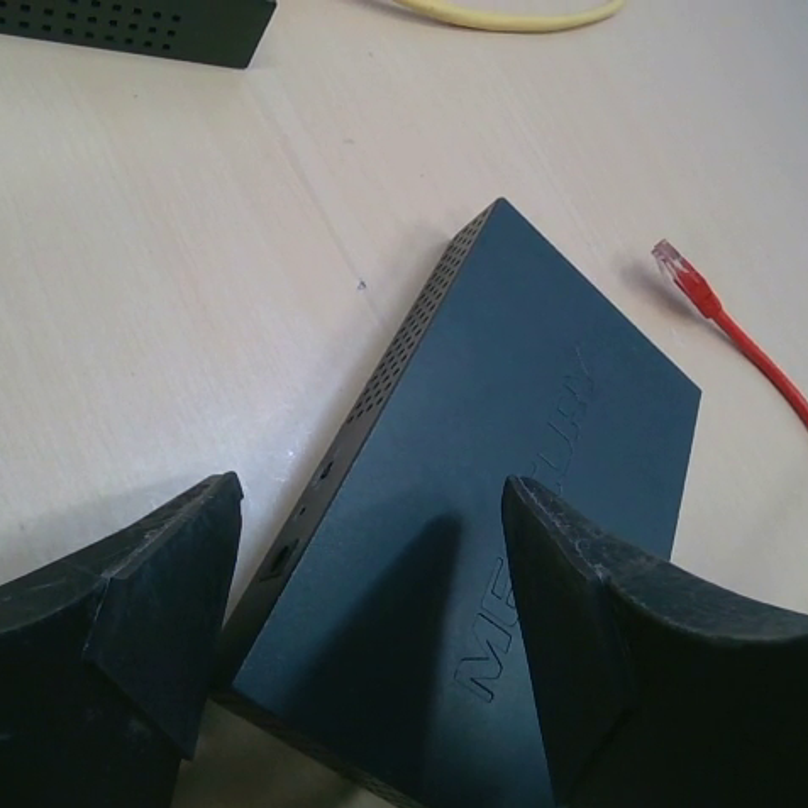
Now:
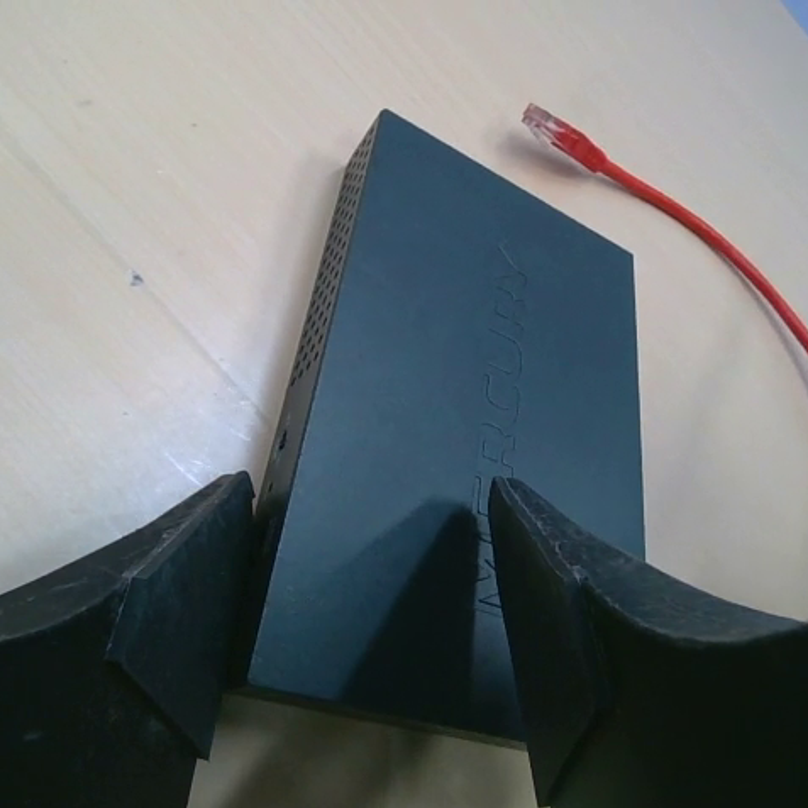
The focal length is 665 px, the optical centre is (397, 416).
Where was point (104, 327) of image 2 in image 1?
[333, 316]
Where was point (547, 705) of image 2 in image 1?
on the gripper
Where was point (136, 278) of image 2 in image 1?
[361, 284]
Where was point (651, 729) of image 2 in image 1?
on the gripper
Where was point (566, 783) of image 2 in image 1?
on the gripper
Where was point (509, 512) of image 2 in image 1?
on the gripper
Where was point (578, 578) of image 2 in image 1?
on the gripper
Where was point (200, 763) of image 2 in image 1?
on the gripper
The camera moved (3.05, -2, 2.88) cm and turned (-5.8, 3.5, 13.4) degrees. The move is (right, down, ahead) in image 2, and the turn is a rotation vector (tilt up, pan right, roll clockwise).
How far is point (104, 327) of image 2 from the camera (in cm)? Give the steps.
Same point in image 1: (333, 316)
Lens distortion: small
With the camera's turn undone = (333, 316) rotated by (5.8, -3.5, -13.4) degrees = (260, 268)
Shift in x = 260 - 104 = 156 px
Pixels from centre = 260 - 397 = -137 px
Depth = (focal length * move right - pixels from centre * move ahead) / shift = (665 * 3.05 - (-137) * 2.88) / 156 = (2028.25 - (-394.56)) / 156 = 2422.81 / 156 = 15.5 cm
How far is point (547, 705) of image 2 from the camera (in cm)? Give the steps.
Same point in image 1: it moves with the camera, so can't triangulate
Estimated depth ≈ 9.5 cm
